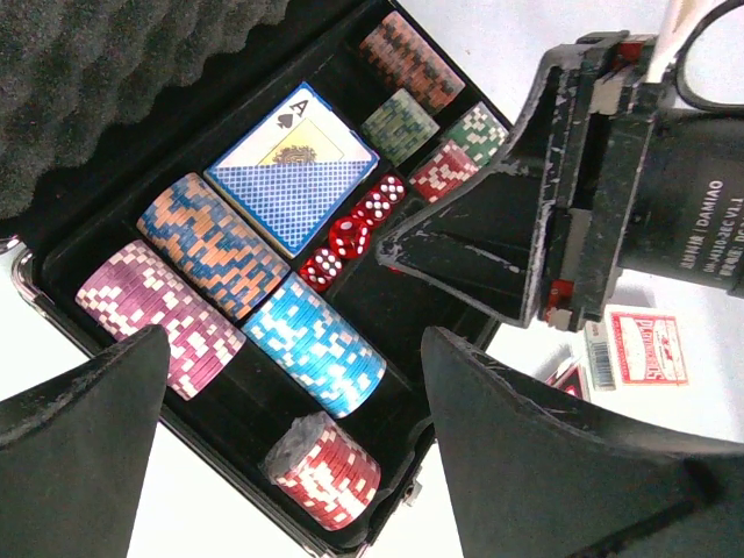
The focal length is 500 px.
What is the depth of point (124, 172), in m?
0.23
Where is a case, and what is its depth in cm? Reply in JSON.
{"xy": [74, 226], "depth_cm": 22.0}
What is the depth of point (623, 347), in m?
0.37
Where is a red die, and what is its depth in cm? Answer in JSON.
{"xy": [351, 231], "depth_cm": 28.5}
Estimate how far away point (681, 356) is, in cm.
39.4
